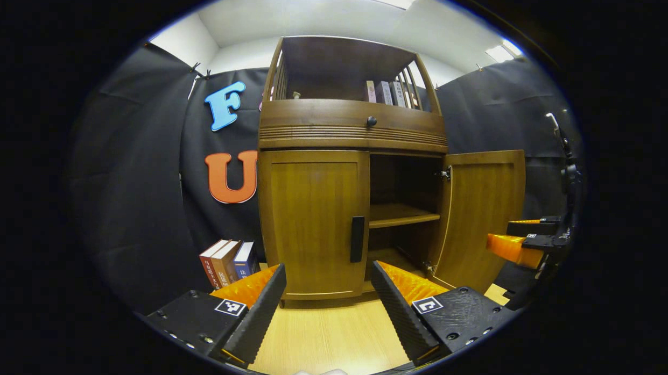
Query: Estimate the distance between the camera and pixel column 254, row 80.
A: 1522 mm
B: 733 mm
Result: B
Query: Tell which is farther away: pixel column 264, row 106 or pixel column 204, row 129.
A: pixel column 264, row 106
B: pixel column 204, row 129
Result: B
Query: Work out whether pixel column 456, row 192 or pixel column 417, row 290 is the more distant one.
A: pixel column 456, row 192
B: pixel column 417, row 290
Result: A
